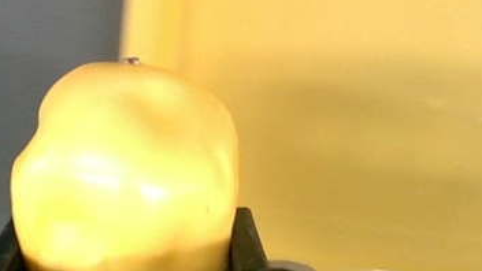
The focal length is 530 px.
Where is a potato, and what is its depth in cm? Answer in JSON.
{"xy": [125, 196], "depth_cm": 12.9}
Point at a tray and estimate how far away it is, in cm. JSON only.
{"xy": [410, 66], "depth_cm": 27.8}
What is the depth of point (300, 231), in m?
0.302
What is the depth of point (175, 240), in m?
0.131
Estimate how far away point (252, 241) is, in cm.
13.7
